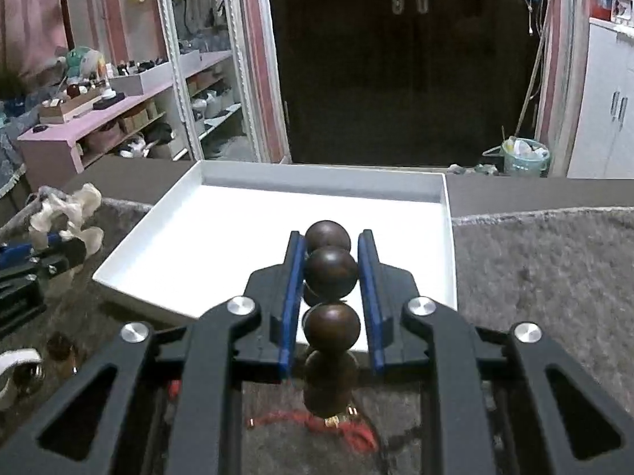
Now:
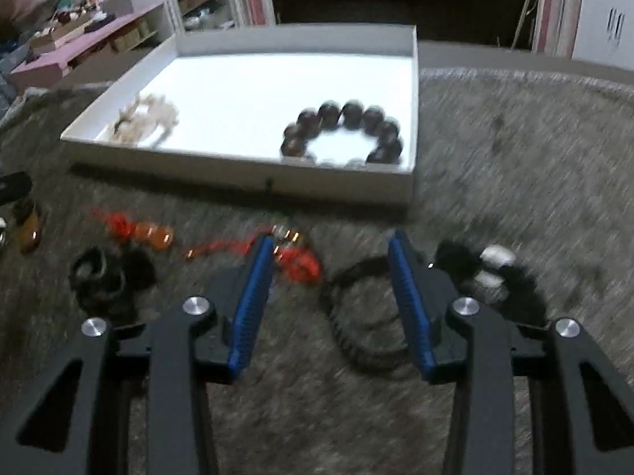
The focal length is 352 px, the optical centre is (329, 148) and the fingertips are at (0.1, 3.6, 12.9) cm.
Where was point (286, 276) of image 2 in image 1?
[344, 443]
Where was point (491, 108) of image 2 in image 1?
[516, 258]
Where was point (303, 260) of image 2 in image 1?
[359, 429]
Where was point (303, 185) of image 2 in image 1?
[354, 357]
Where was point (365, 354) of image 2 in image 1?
out of view
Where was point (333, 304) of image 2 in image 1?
[389, 465]
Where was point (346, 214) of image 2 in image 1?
[392, 384]
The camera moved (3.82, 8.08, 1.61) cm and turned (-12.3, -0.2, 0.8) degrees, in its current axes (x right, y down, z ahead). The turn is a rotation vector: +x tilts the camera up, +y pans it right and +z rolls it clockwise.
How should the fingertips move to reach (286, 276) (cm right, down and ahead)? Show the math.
In image 1: (344, 443)
Lens distortion: too large to triangulate
Estimated depth ≈ 19.5 cm
Right of the camera ≈ -2.5 cm
Down from the camera ≈ 7.5 cm
Offset = (right, down, depth) − fingertips = (-2.5, 7.5, 19.5) − (0.1, 3.6, 12.9) = (-2.6, 3.9, 6.6) cm
Between the fingers? no
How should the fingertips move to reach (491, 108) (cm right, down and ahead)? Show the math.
In image 1: (516, 258)
Lens distortion: too large to triangulate
Estimated depth ≈ 31.1 cm
Right of the camera ≈ 15.6 cm
Down from the camera ≈ -3.9 cm
Offset = (right, down, depth) − fingertips = (15.6, -3.9, 31.1) − (0.1, 3.6, 12.9) = (15.5, -7.5, 18.2) cm
Between the fingers? no
